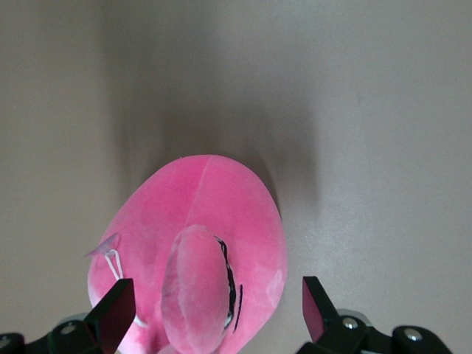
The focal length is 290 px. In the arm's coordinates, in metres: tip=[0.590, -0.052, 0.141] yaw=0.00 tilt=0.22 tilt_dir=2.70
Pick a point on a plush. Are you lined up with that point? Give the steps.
Plush: pixel (196, 272)
Where the gripper would land: (219, 282)
Error right in the picture ≈ -0.003 m
Error up in the picture ≈ 0.015 m
Picture right, in the arm's axes = (cos(yaw), sin(yaw)) = (cos(0.00), sin(0.00)) = (1.000, 0.000)
Picture up, in the arm's axes = (-sin(yaw), cos(yaw)) = (0.000, 1.000)
Move = error right * picture right + error up * picture up = -0.003 * (1.000, 0.000) + 0.015 * (0.000, 1.000) = (-0.003, 0.015) m
New position = tip + move = (0.590, -0.052) + (-0.003, 0.015) = (0.587, -0.037) m
Distance to move = sqrt((-0.003)^2 + 0.015^2) = 0.015 m
Lined up (within 0.02 m)? 0.015 < 0.02, so yes
